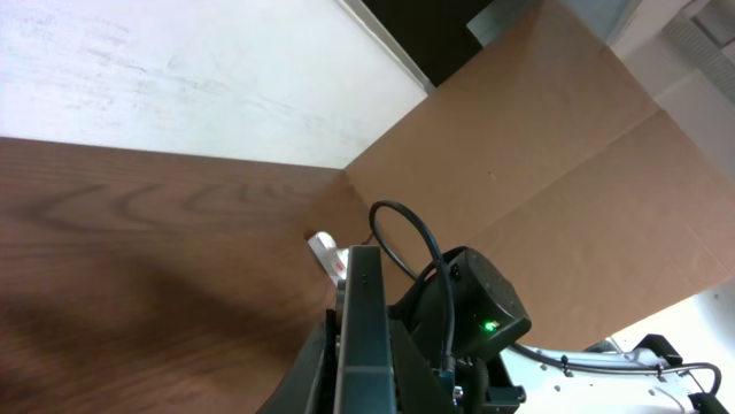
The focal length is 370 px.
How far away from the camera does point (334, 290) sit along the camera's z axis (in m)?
0.76

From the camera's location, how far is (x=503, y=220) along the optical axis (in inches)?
41.30

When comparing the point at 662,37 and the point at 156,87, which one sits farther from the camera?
the point at 662,37

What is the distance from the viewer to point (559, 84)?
3.161ft

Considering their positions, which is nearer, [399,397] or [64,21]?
[399,397]

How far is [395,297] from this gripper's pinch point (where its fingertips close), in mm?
885

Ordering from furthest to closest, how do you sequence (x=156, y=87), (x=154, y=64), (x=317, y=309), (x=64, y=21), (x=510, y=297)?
(x=317, y=309) → (x=156, y=87) → (x=154, y=64) → (x=64, y=21) → (x=510, y=297)

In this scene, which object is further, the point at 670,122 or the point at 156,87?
the point at 670,122

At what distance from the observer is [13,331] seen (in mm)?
320

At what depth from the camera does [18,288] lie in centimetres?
34.2

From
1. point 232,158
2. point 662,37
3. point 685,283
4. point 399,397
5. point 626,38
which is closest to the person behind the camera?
point 399,397

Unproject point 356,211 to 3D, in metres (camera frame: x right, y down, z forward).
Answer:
(-0.041, 0.010, 1.120)

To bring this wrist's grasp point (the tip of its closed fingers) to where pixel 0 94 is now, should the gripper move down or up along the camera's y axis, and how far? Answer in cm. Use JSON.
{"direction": "up", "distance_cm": 14.9}

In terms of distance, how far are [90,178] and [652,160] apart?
1126mm

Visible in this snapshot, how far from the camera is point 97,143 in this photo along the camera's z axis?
508mm

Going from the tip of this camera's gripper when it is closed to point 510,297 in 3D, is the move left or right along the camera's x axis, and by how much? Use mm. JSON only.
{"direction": "right", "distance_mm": 97}

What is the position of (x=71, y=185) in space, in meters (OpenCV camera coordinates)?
(-0.360, -0.027, 0.445)

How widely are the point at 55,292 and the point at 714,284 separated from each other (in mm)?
1209

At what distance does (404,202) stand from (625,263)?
0.60 m

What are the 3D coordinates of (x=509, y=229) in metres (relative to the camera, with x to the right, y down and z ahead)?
(0.390, 0.061, 1.045)

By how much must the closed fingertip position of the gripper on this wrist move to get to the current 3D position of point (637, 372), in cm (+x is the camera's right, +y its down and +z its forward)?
(24.3, 11.5, 23.8)

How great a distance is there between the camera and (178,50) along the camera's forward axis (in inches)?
18.09

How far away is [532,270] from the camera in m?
1.02

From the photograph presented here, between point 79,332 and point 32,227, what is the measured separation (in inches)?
4.91

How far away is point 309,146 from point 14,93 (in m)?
0.60

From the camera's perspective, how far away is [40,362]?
32.2 cm

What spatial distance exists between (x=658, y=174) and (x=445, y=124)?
54.4 centimetres
